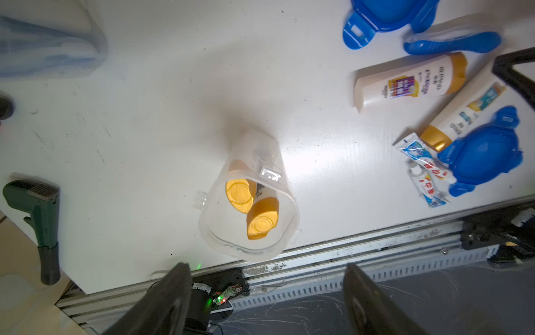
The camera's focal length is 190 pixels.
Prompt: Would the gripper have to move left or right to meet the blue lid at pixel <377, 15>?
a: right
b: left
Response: a

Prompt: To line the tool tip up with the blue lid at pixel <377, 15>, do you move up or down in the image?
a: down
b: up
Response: b

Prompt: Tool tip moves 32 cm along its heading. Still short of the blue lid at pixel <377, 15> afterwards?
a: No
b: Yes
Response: a

